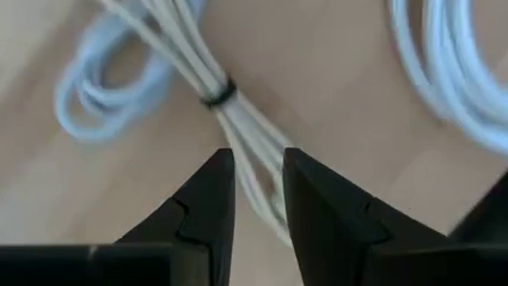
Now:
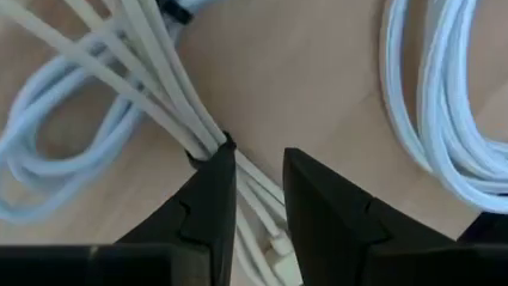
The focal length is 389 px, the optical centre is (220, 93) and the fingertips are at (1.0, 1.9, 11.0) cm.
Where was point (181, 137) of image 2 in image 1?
[196, 84]
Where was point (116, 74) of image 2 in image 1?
[150, 29]
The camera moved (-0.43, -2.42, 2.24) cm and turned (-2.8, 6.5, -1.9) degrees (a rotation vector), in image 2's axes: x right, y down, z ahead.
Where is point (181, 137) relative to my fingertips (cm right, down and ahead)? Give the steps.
Same point in image 1: (196, 84)
Lens distortion: small
Without the rotation = (196, 84) rotated by (2.8, -6.5, 1.9) degrees = (152, 63)
Parallax in y = 63 - 137 = -74 px
Pixels from centre = 63 - 93 = -30 px
Depth = (focal length * move down - pixels from centre * move ahead) / parallax = (389 * (-2.42) - (-30) * 2.24) / (-74) = (-941.38 - (-67.2)) / (-74) = -874.18 / (-74) = 11.8 cm
Right of the camera = (x - centre x) * depth / focal length = (181 - 220) * 11.8 / 389 = -1.2 cm
Down from the camera = (y - centre y) * depth / focal length = (137 - 93) * 11.8 / 389 = 1.3 cm
Offset = (right, down, depth) - fingertips = (-1.2, 1.3, 11.8) - (1.0, 1.9, 11.0) = (-2.2, -0.6, 0.8) cm
Would closing now pinch that exact spot? maybe
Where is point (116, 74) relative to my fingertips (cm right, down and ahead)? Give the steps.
Same point in image 1: (150, 29)
Lens distortion: small
Without the rotation = (150, 29) rotated by (2.8, -6.5, 1.9) degrees = (105, 4)
Parallax in y = 4 - 74 = -70 px
Pixels from centre = 4 - 93 = -89 px
Depth = (focal length * move down - pixels from centre * move ahead) / parallax = (389 * (-2.42) - (-89) * 2.24) / (-70) = (-941.38 - (-199.36)) / (-70) = -742.02 / (-70) = 10.6 cm
Right of the camera = (x - centre x) * depth / focal length = (116 - 220) * 10.6 / 389 = -2.8 cm
Down from the camera = (y - centre y) * depth / focal length = (74 - 93) * 10.6 / 389 = -0.5 cm
Offset = (right, down, depth) - fingertips = (-2.8, -0.5, 10.6) - (1.0, 1.9, 11.0) = (-3.8, -2.4, -0.4) cm
Would closing now pinch that exact spot? no
